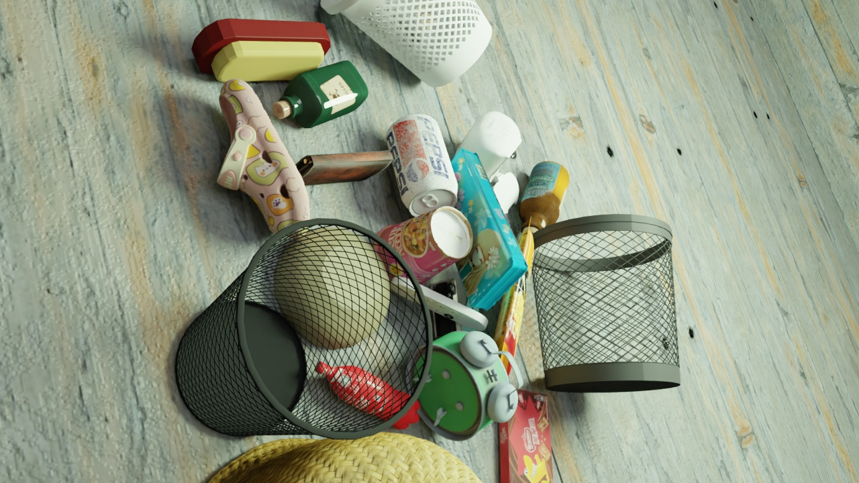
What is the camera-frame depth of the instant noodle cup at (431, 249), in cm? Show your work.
Edges: (402, 257), (464, 215)
Actual span across the view ≈ 9.8 cm
Span in pixels = √((464 - 402)² + (257 - 215)²) = 75 px
Focal length ≈ 620 px
Distance = focal length × actual span / span in pixels = 620 × 9.8 / 75 = 81.0 cm
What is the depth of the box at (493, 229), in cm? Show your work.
Edges: (458, 149), (500, 297)
Actual span across the view ≈ 20.9 cm
Span in pixels = √((500 - 458)² + (297 - 149)²) = 154 px
Distance = focal length × actual span / span in pixels = 620 × 20.9 / 154 = 84.1 cm
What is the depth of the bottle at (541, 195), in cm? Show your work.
Edges: (553, 161), (533, 227)
Actual span across the view ≈ 11.5 cm
Span in pixels = √((553 - 533)² + (227 - 161)²) = 69 px
Distance = focal length × actual span / span in pixels = 620 × 11.5 / 69 = 103.3 cm
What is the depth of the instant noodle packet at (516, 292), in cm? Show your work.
Edges: (528, 226), (501, 361)
Actual span across the view ≈ 19.3 cm
Span in pixels = √((528 - 501)² + (361 - 226)²) = 138 px
Distance = focal length × actual span / span in pixels = 620 × 19.3 / 138 = 86.7 cm
